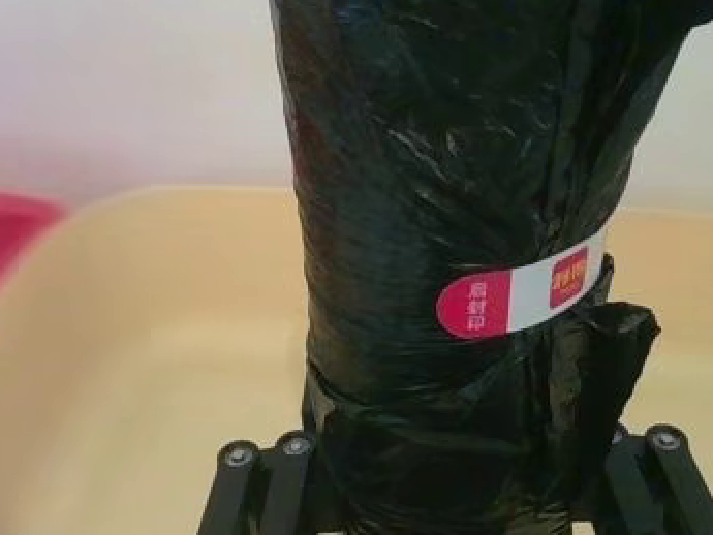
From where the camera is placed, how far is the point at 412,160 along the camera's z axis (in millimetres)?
89

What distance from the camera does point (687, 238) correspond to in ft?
1.111

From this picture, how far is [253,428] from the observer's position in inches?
13.85

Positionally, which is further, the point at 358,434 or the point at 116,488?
the point at 116,488

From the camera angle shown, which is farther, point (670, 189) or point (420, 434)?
point (670, 189)

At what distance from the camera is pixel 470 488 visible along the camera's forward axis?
0.398 feet

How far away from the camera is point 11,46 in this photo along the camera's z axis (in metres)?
0.393

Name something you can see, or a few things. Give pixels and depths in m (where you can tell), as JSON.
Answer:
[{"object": "bag", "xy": [437, 63], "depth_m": 0.082}, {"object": "red-and-white label", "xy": [523, 296]}]

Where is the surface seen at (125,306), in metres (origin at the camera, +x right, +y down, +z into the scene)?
(-0.103, 0.017, 0.373)

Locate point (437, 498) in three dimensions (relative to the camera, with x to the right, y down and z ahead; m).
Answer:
(0.012, 0.034, 0.123)

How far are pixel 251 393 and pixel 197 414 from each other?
24 millimetres

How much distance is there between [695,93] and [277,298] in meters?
0.209

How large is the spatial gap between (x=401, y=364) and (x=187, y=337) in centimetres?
29.2

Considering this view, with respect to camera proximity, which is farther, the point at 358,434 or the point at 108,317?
the point at 108,317

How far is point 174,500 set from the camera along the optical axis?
1.072 ft

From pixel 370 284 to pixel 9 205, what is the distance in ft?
0.989

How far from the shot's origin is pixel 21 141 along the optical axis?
42.8 cm

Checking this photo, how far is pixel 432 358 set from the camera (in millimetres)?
108
